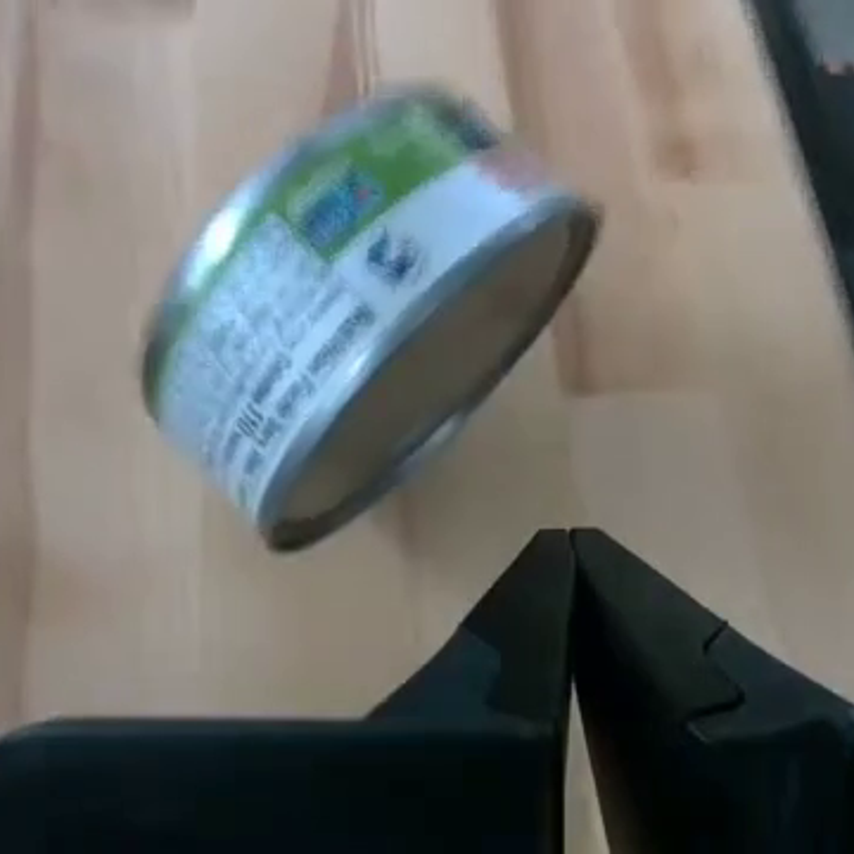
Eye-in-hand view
Input: side-to-side offset of the gold-lidded tin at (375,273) from fingertips
[centimeters]
Output: left: 2.7
Input: remaining gripper advance to the gold-lidded tin, in centimeters?
Output: 0.7
Input: Looking at this wrist-camera photo, should the end effector go up or down to be pointed right at the gold-lidded tin?
Output: up
